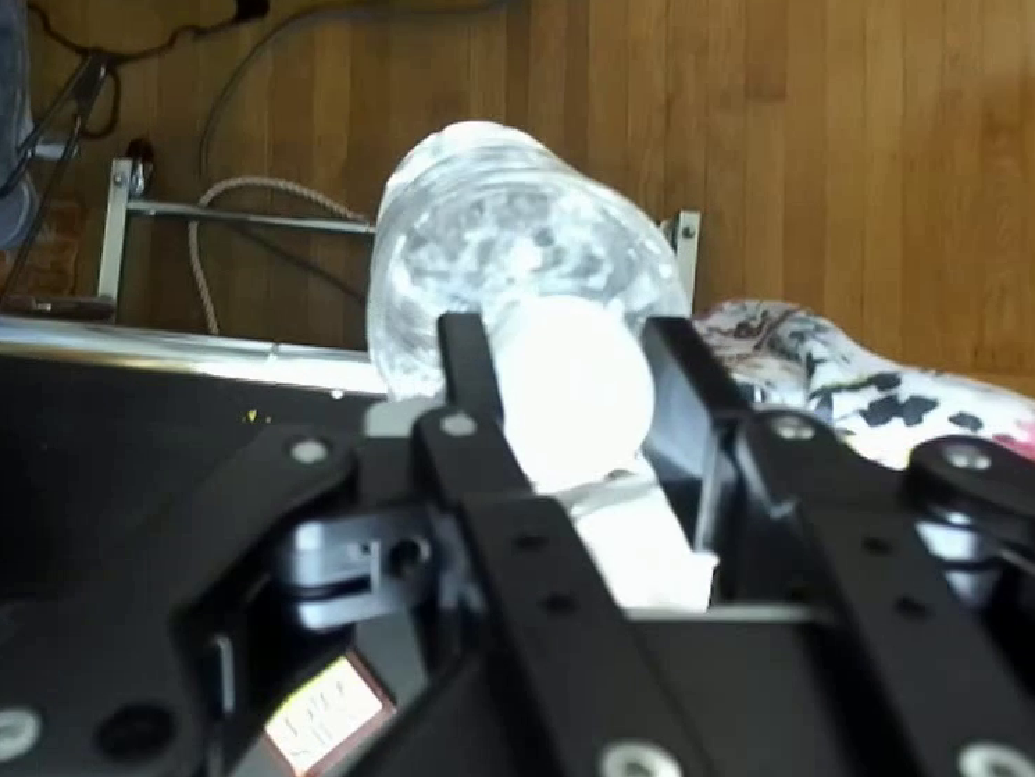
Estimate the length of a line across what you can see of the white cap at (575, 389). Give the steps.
Physical size ~ 3.2 cm
Opposite edges: (560, 296), (590, 482)
Size in pixels = sqrt((590 - 560)**2 + (482 - 296)**2) = 188 px
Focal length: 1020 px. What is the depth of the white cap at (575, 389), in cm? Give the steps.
Distance = focal length * physical size / size in pixels = 1020 * 3.2 / 188 = 17.4 cm
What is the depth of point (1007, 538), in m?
0.100
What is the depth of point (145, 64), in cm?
137.1
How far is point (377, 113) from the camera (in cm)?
138.1
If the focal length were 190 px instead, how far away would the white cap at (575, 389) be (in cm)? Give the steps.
Distance = focal length * physical size / size in pixels = 190 * 3.2 / 188 = 3.2 cm
